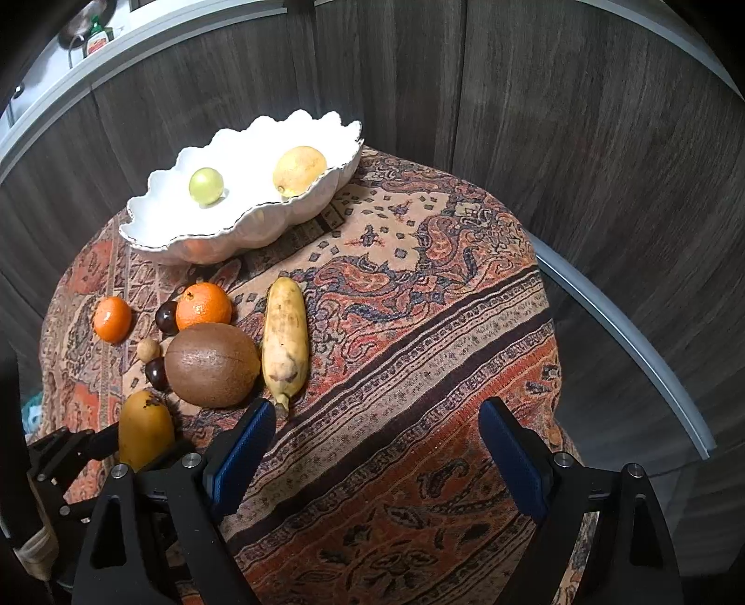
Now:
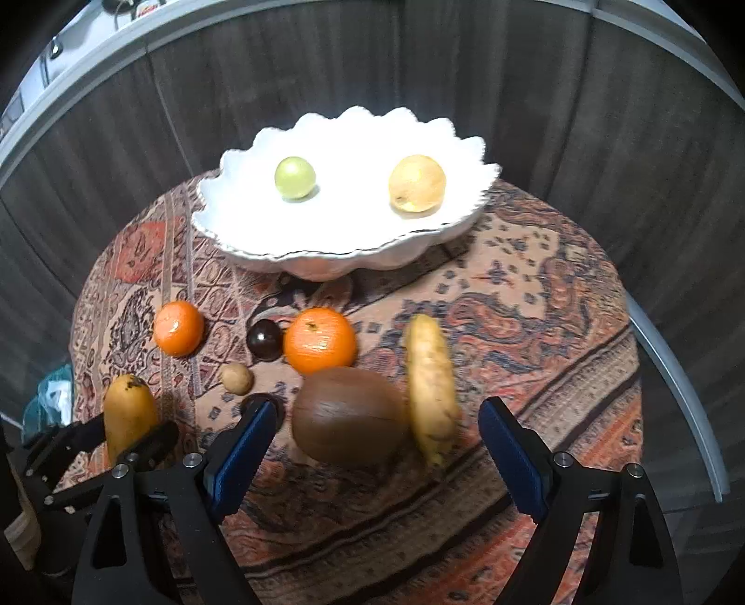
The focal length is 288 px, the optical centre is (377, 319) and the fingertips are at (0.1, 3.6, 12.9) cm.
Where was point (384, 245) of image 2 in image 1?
[238, 219]
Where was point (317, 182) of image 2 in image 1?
[225, 186]
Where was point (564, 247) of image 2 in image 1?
[454, 205]
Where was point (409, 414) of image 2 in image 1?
[260, 360]
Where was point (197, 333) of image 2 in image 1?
[125, 321]
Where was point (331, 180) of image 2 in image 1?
[238, 183]
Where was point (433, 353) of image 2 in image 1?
[281, 305]
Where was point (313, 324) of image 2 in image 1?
[191, 294]
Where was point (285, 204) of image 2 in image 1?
[200, 209]
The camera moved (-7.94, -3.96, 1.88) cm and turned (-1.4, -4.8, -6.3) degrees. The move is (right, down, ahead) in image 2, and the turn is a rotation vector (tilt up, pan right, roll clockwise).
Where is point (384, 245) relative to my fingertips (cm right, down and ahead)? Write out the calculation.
Match in image 1: (238, 219)
Lens distortion: too large to triangulate
Depth ~ 16.4 cm
Right of the camera = (x - centre x) * depth / focal length = (384 - 377) * 16.4 / 288 = 0.4 cm
Down from the camera = (y - centre y) * depth / focal length = (245 - 319) * 16.4 / 288 = -4.2 cm
Offset = (right, down, depth) - fingertips = (0.4, -4.2, 16.4) - (0.1, 3.6, 12.9) = (0.3, -7.8, 3.5) cm
Would closing now pinch that exact spot? no
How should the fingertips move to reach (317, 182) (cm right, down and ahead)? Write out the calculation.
Match in image 1: (225, 186)
Lens distortion: too large to triangulate
Depth ~ 30.0 cm
Right of the camera ~ -6.9 cm
Down from the camera ~ -15.8 cm
Offset = (right, down, depth) - fingertips = (-6.9, -15.8, 30.0) - (0.1, 3.6, 12.9) = (-7.0, -19.4, 17.1) cm
Would closing now pinch that exact spot? no
